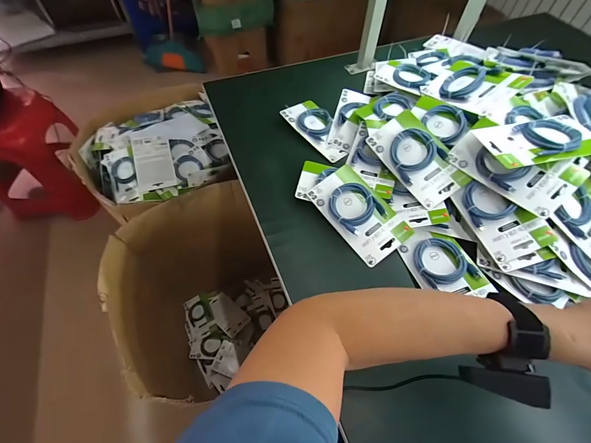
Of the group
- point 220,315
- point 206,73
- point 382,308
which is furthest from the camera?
point 206,73

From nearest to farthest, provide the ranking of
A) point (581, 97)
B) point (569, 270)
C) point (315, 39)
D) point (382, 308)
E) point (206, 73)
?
point (382, 308)
point (569, 270)
point (581, 97)
point (315, 39)
point (206, 73)

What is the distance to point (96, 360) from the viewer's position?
1037 millimetres

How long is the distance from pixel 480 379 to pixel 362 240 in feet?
0.871

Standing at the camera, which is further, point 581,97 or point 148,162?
point 148,162

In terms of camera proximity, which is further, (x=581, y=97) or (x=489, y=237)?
(x=581, y=97)

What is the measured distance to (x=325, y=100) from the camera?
74.5 centimetres

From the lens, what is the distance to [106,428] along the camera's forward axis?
974 millimetres

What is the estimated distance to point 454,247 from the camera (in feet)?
1.593

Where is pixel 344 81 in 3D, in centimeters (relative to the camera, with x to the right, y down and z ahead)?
(13.3, -38.3, 80.4)

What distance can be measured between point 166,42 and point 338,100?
203.6cm

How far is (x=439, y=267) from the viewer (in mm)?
498

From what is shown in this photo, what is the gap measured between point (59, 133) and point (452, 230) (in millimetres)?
1547

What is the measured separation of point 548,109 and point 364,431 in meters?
0.760

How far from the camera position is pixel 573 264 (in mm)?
461

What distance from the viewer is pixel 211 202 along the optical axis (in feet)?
2.776

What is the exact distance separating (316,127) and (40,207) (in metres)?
1.643

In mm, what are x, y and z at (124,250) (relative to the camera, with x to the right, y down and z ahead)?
(-428, 72, 737)

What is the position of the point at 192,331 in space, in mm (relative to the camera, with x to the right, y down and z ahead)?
(-395, 419, 1128)

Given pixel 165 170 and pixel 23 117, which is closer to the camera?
pixel 165 170

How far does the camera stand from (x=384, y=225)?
515 mm

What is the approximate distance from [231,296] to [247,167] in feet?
2.523

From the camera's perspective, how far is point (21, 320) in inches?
73.77
